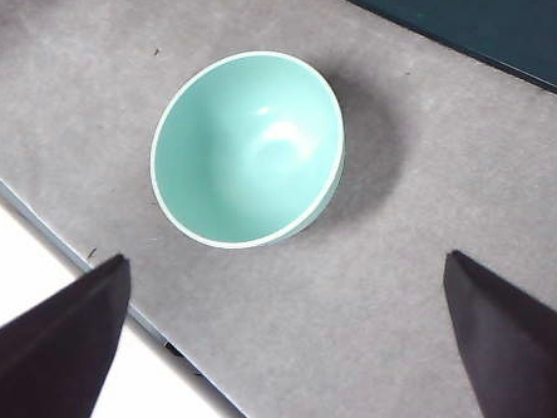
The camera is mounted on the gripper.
Question: How much space is there between your fingertips and the teal bowl at (247, 162)? In cm, please.
Answer: 25.4

